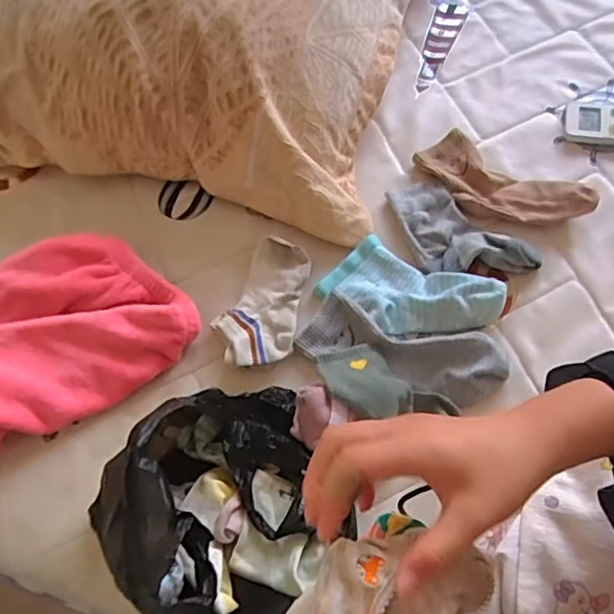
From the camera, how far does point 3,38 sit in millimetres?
694

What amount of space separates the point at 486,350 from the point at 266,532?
268 millimetres

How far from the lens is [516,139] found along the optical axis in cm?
69.0

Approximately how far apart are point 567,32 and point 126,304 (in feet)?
2.183

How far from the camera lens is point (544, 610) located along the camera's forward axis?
1.252 ft

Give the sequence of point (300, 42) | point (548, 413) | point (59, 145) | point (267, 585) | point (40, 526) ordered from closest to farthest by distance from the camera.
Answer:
point (548, 413)
point (267, 585)
point (40, 526)
point (300, 42)
point (59, 145)

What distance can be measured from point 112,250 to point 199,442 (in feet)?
0.777

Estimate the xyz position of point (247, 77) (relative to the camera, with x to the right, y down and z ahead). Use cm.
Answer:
(-5.7, -24.1, 62.3)

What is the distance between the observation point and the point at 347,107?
669 millimetres

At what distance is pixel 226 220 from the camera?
71.1 cm

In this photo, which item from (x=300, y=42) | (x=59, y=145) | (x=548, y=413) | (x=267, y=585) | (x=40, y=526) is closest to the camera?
(x=548, y=413)

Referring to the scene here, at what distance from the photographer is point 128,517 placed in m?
0.465

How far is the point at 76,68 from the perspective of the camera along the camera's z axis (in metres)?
0.663

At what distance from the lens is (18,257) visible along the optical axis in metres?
0.671

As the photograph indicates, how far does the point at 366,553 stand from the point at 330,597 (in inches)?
1.08

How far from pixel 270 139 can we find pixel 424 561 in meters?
0.463

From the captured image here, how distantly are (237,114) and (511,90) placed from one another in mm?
355

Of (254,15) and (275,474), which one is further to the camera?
(254,15)

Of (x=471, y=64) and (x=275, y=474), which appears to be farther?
(x=471, y=64)

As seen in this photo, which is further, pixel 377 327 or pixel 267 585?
pixel 377 327

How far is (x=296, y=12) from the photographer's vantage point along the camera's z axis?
64.3 centimetres

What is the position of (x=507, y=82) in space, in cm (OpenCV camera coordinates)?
(26.4, -29.1, 72.3)

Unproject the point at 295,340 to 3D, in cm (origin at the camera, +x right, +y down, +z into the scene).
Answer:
(-0.7, 3.6, 61.7)
